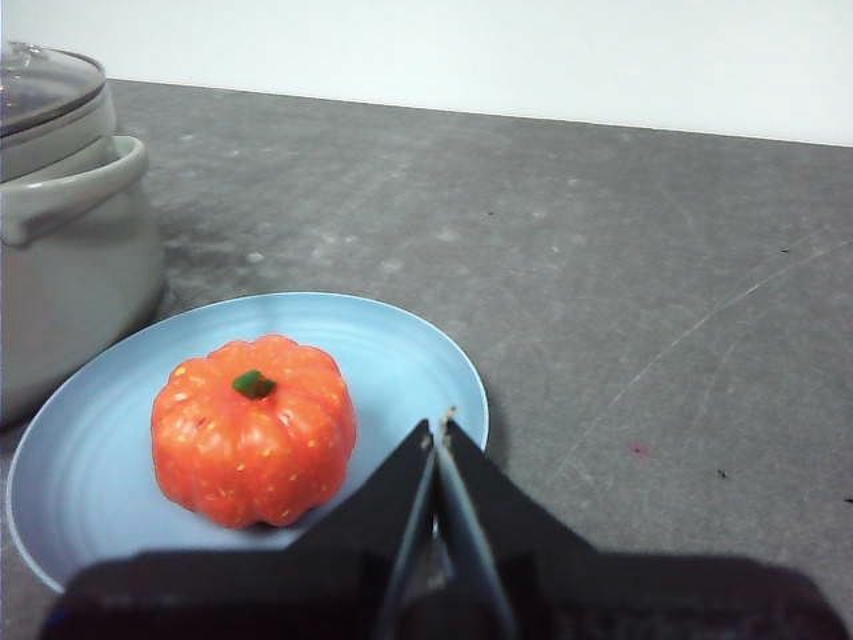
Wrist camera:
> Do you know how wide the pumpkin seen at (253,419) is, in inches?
3.0 inches
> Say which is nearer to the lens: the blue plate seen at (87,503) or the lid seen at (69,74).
The blue plate
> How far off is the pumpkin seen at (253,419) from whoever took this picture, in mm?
223 millimeters
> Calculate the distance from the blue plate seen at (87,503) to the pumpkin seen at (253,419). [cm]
9.3 centimeters
